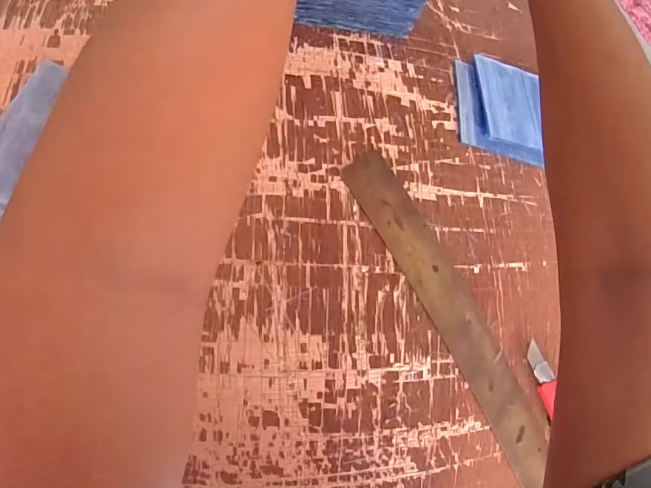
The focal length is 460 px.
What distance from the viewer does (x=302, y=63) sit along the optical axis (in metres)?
0.413

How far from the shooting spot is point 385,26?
0.446 meters

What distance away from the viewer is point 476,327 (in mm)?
400

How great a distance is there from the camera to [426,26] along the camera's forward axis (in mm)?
483

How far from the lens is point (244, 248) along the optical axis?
1.157 feet

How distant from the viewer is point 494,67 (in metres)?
0.470

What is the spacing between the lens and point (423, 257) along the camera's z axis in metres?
0.399

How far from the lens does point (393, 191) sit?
40.7cm

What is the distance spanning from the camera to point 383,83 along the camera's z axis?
43.8 centimetres
